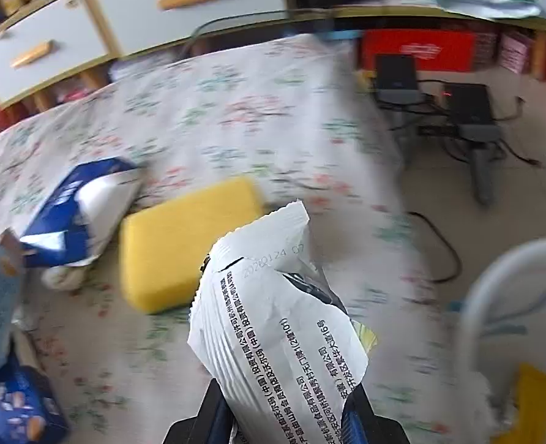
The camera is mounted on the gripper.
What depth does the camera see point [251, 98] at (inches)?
12.7in from the camera.
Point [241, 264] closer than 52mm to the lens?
No
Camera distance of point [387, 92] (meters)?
Point [387, 92] sits about 0.650m away.
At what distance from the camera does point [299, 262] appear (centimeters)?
It's 11.3cm away.
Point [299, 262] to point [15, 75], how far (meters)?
About 0.987m, straight-line.
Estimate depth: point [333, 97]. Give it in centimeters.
30.6cm or so.
